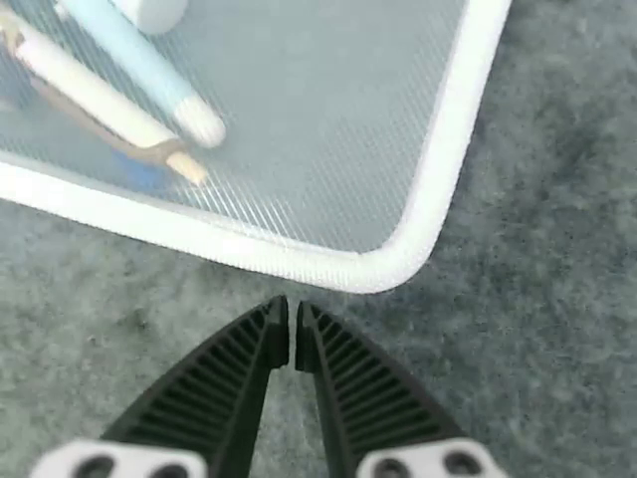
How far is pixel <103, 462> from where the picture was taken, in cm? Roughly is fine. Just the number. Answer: 7
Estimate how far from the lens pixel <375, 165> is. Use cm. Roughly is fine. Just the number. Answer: 14
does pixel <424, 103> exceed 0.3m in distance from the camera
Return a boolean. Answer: false
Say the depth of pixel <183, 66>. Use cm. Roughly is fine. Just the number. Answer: 14
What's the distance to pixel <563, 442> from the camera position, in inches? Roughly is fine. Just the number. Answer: 5
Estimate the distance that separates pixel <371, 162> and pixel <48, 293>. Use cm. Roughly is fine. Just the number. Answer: 11
